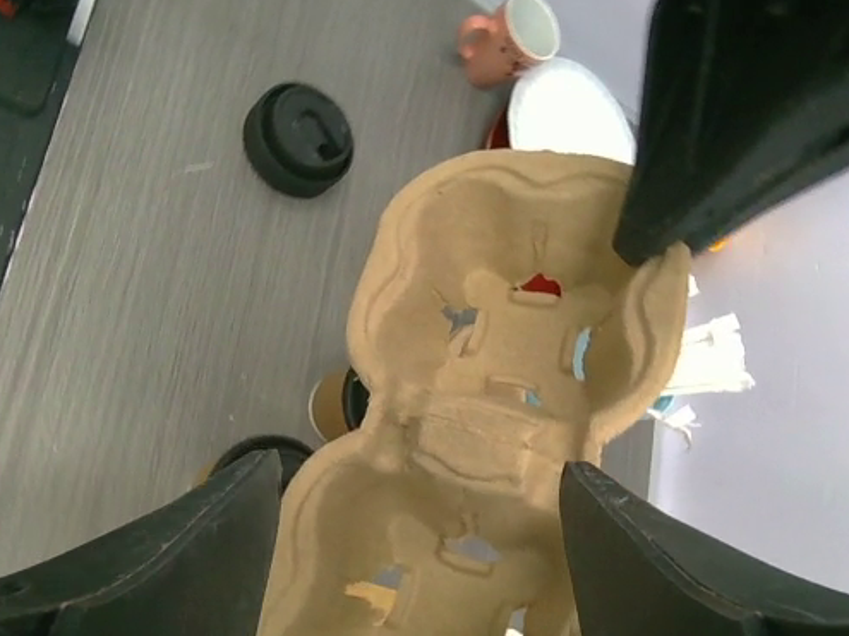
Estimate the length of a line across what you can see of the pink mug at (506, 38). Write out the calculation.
Real size ≈ 9.9 cm
Opposite edges: (463, 60), (555, 14)
Apparent size = √((555 − 463)² + (60 − 14)²) = 103 px
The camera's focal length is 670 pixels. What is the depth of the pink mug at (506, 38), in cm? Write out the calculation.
Depth = focal length × real size ÷ apparent size = 670 × 9.9 ÷ 103 = 64.4 cm
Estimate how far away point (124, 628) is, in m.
0.074
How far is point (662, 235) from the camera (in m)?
0.199
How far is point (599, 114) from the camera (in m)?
0.777
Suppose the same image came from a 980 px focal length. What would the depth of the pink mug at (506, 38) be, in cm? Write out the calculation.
Depth = focal length × real size ÷ apparent size = 980 × 9.9 ÷ 103 = 94.2 cm
